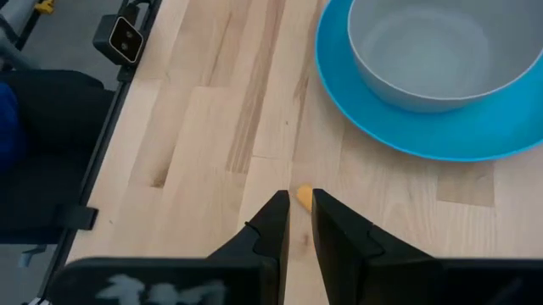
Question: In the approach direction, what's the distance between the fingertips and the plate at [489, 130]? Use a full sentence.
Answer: Ignoring sideways offset, the plate at [489, 130] is ahead of the fingertips along the tool axis by 148 mm.

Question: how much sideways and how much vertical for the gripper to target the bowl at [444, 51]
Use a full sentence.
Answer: The planar move that aligns the end effector with the bowl at [444, 51] is 170 mm to the right and 57 mm up.

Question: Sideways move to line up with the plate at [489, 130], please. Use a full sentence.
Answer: The horizontal offset in the image from the tool tip to the plate at [489, 130] is 189 mm to the right.

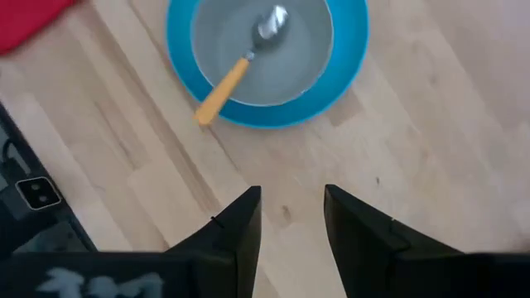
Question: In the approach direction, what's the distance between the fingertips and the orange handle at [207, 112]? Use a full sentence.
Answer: Ignoring sideways offset, the orange handle at [207, 112] is ahead of the fingertips along the tool axis by 181 mm.

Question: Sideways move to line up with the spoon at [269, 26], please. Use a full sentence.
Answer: The horizontal offset in the image from the tool tip to the spoon at [269, 26] is 7 mm to the left.

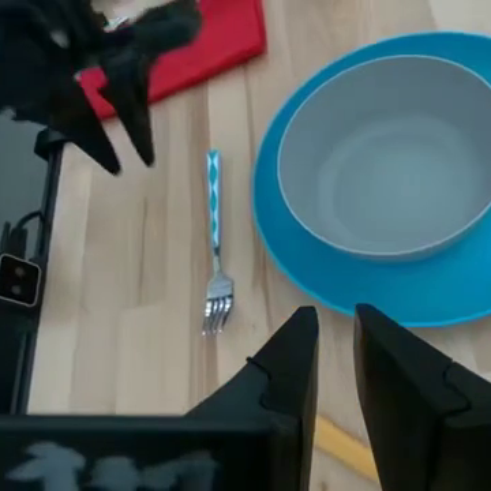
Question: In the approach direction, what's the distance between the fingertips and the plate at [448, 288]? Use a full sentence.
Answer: Ignoring sideways offset, the plate at [448, 288] is ahead of the fingertips along the tool axis by 177 mm.

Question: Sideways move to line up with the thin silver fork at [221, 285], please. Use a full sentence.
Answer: The horizontal offset in the image from the tool tip to the thin silver fork at [221, 285] is 69 mm to the left.

